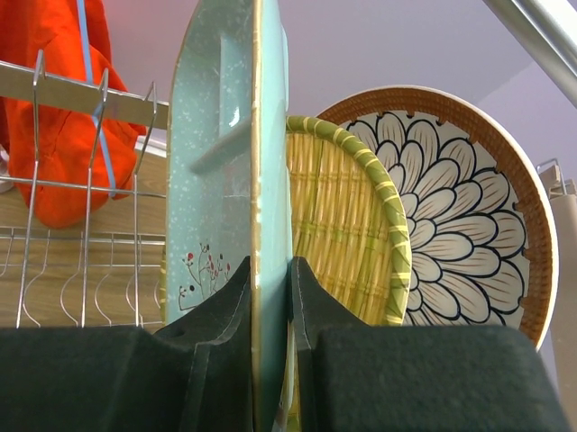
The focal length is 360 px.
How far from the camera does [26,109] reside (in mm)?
295

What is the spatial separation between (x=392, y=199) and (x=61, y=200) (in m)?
0.333

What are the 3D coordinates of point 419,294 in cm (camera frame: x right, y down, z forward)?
(7.5, 4.5, 20.6)

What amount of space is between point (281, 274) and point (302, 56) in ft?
1.571

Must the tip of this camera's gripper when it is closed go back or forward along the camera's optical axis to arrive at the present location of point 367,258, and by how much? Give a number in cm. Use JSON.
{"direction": "forward", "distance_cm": 2.3}

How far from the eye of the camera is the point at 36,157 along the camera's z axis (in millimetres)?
301

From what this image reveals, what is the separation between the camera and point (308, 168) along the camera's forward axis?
204mm

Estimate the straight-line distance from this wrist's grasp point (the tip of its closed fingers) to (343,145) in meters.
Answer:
0.076

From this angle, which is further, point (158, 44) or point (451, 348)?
point (158, 44)

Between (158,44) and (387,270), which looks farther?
(158,44)

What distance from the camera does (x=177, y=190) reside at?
0.213 metres

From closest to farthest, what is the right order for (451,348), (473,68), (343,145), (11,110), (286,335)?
(451,348), (286,335), (343,145), (11,110), (473,68)

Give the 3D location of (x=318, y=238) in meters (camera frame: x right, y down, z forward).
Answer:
(0.015, 0.012, 0.196)

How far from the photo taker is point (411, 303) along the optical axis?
0.209 metres

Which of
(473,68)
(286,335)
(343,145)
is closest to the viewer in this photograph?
(286,335)

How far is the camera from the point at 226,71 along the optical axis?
0.605ft

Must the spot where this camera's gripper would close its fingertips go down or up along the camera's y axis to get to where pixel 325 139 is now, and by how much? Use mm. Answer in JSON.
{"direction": "up", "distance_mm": 63}

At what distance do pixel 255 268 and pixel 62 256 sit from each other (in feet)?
1.655

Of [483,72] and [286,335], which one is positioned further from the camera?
[483,72]

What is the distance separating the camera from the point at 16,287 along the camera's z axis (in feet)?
1.495

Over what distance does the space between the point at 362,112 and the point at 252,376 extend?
182 millimetres

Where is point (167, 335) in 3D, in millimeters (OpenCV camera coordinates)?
(-25, 24, 71)

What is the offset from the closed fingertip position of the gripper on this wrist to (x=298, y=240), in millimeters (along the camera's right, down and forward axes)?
(11, -6, 55)

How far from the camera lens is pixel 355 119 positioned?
0.778ft

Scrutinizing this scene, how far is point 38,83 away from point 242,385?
225 millimetres

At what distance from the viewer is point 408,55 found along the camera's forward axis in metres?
0.529

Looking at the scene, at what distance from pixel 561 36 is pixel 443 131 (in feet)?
0.213
